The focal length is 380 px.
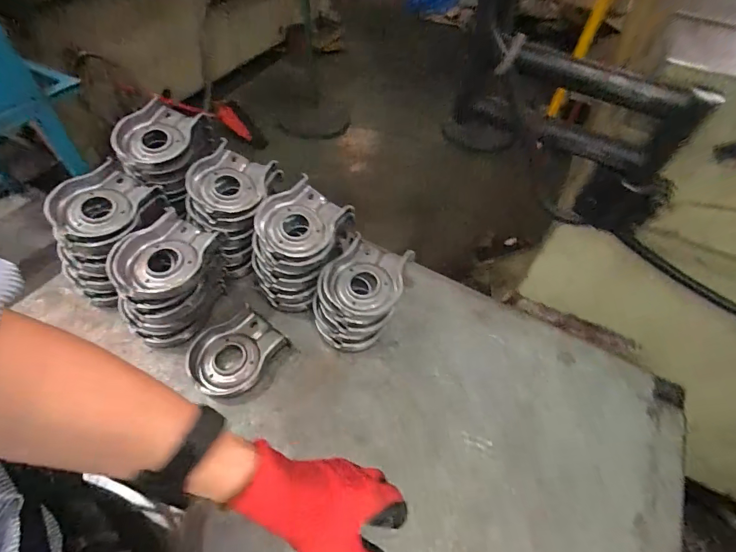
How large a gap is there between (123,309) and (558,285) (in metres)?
0.626

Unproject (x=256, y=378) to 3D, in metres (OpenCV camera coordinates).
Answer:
(-0.149, 0.137, 0.507)

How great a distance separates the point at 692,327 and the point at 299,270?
1.841 ft

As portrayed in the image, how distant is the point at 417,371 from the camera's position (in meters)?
0.530

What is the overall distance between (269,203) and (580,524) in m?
0.551

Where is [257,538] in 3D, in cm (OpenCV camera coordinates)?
(-11.8, 28.1, 40.5)

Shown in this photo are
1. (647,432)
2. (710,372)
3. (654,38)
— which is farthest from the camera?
(710,372)

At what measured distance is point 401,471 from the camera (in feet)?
1.485

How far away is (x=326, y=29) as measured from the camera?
2.141 m

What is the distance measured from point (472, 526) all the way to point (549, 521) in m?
0.088

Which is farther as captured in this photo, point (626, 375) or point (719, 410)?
point (719, 410)

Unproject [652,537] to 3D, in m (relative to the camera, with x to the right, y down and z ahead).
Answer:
(0.316, 0.291, 0.421)

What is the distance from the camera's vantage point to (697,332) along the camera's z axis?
0.539 m

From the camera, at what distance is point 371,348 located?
1.789 ft

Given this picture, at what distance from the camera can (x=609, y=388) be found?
0.521m

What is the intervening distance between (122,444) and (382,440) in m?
0.303

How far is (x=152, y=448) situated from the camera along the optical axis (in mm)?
254

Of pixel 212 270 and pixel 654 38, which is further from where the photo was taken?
pixel 212 270

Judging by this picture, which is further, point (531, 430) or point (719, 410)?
point (719, 410)

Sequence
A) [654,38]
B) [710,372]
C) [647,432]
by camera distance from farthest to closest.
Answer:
[710,372]
[647,432]
[654,38]

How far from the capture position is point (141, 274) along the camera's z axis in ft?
1.542

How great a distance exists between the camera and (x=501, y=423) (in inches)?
19.40

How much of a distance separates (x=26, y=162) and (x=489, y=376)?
2044 millimetres
